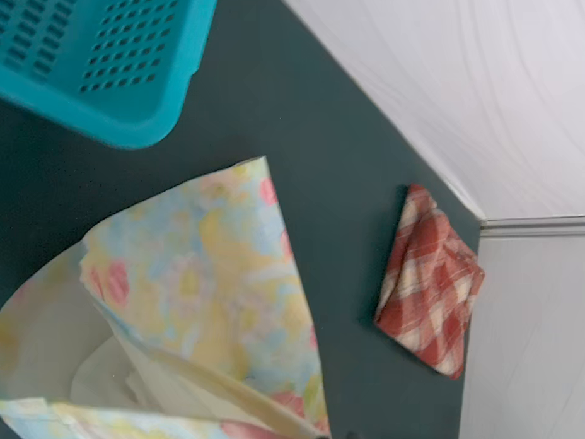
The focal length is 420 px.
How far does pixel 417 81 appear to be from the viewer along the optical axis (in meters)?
0.561

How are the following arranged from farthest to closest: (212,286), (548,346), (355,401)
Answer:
(548,346) > (355,401) > (212,286)

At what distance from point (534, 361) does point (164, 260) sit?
0.687 m

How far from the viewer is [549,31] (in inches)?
17.00

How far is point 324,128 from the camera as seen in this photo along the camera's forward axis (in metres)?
0.520

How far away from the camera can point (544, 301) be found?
0.753 m

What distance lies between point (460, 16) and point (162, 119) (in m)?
0.358

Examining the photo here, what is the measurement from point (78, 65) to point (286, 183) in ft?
0.718

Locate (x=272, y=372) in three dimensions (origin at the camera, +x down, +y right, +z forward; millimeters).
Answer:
(140, -17, 420)

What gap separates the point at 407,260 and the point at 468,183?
10.52 inches

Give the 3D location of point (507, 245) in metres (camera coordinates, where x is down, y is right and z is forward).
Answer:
(0.049, 0.451, 0.840)

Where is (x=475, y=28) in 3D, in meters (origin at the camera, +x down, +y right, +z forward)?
(-0.200, 0.207, 0.459)

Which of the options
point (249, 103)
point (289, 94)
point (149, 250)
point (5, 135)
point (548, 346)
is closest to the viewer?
point (5, 135)

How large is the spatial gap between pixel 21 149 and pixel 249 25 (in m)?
0.245

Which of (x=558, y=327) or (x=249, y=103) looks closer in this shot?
(x=249, y=103)

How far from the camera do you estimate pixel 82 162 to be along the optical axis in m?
0.331

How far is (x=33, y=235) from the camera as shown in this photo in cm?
30.7

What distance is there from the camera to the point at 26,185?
0.305 meters

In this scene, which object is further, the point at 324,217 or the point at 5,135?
the point at 324,217

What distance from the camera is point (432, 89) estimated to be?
1.855ft

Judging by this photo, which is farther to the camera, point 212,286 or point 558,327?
point 558,327

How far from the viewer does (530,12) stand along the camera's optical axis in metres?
0.420

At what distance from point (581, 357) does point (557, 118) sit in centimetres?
40.1
